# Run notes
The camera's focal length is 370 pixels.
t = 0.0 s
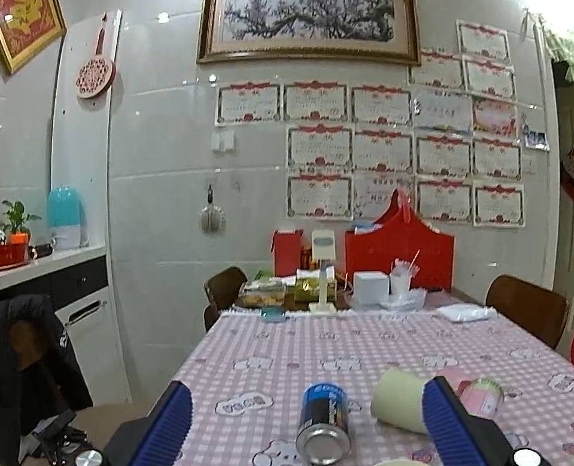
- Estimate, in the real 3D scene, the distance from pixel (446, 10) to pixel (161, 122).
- Roughly 1.46 metres.
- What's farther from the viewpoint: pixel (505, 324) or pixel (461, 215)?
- Pixel (461, 215).
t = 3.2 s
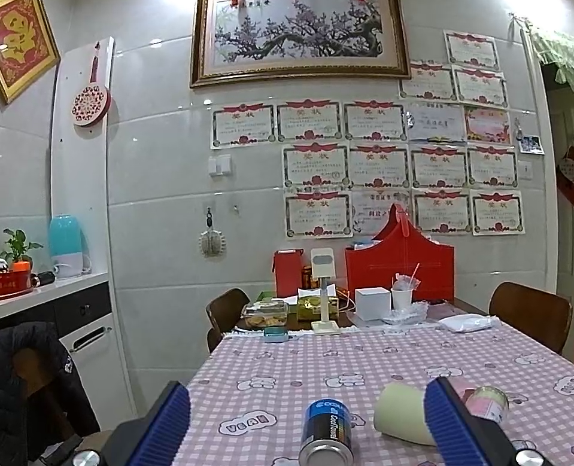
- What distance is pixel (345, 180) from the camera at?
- Roughly 1.56 metres.
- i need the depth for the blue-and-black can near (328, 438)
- Roughly 0.38 metres.
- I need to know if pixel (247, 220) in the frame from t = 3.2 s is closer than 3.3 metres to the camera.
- Yes.
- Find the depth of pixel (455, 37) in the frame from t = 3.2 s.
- Roughly 1.51 metres.
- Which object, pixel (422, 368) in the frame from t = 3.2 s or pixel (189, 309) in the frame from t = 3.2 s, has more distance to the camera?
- Pixel (189, 309) in the frame from t = 3.2 s.
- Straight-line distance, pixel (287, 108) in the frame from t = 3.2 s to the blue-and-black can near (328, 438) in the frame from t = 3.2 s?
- Roughly 1.43 metres.
